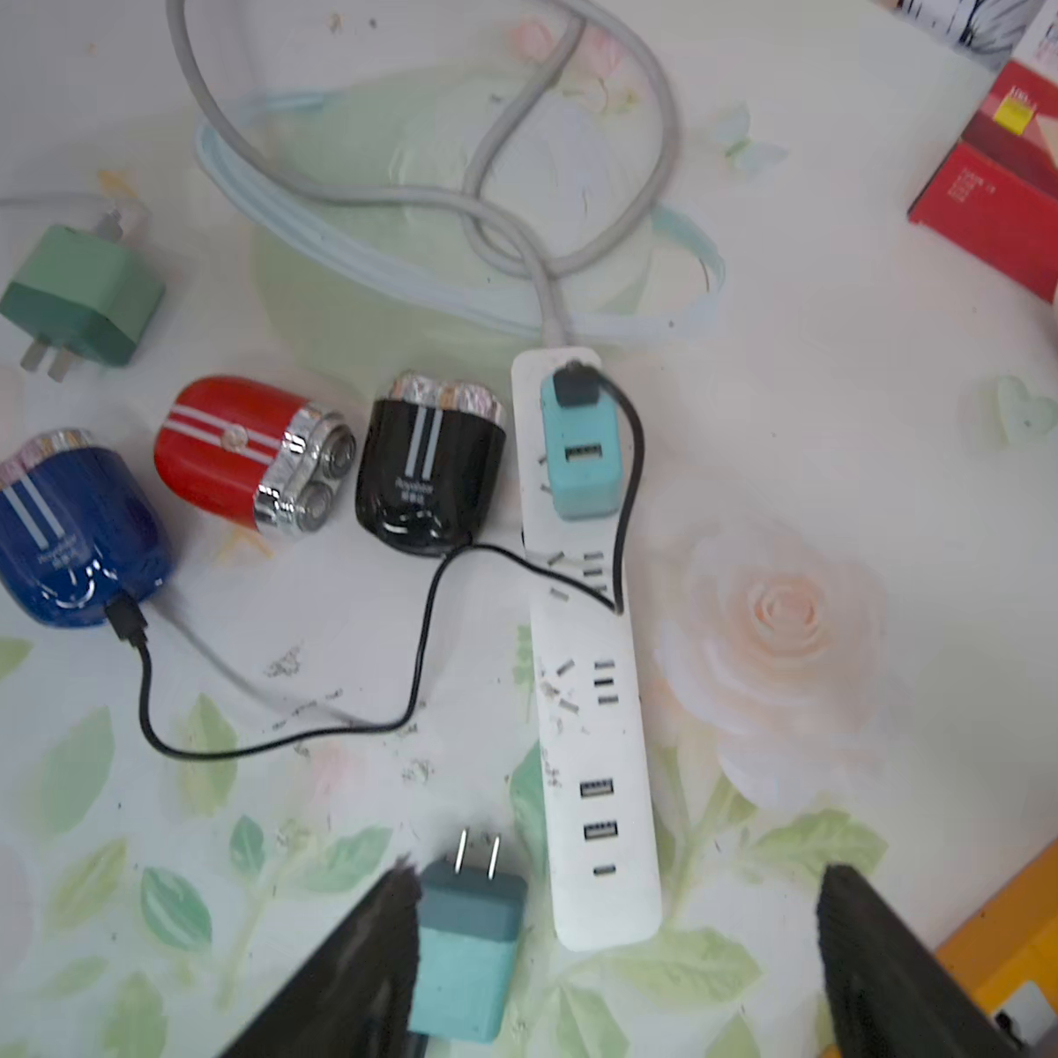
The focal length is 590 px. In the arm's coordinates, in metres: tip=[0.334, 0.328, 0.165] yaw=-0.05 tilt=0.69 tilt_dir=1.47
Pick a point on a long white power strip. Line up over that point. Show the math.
Long white power strip: at (593, 716)
Spot straight below the gripper: (606, 780)
Offset right in the image ≈ -0.006 m
Offset up in the image ≈ 0.023 m
Image right, in the arm's axes = (cos(yaw), sin(yaw)) = (cos(-0.05), sin(-0.05)) = (0.999, -0.050)
Image up, in the arm's axes = (-sin(yaw), cos(yaw)) = (0.050, 0.999)
Move = offset right × image right + offset up × image up = -0.006 × (0.999, -0.050) + 0.023 × (0.050, 0.999) = (-0.005, 0.023) m
New position = tip + move = (0.334, 0.328) + (-0.005, 0.023) = (0.329, 0.351) m
Length of the move = √((-0.005)² + 0.023²) = 0.024 m
Lined up before moving (within 0.02 m)? 0.024 ≥ 0.02, so no
